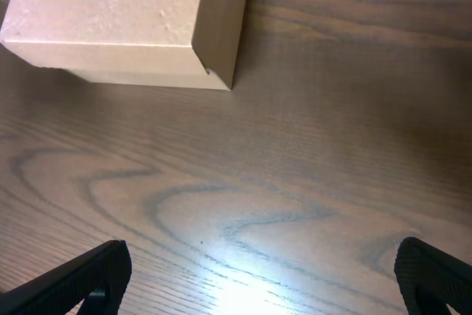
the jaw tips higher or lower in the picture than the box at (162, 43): lower
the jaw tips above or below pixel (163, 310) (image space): above
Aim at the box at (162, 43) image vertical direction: up
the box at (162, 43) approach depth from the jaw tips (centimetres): 17
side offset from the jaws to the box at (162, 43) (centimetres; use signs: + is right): -8
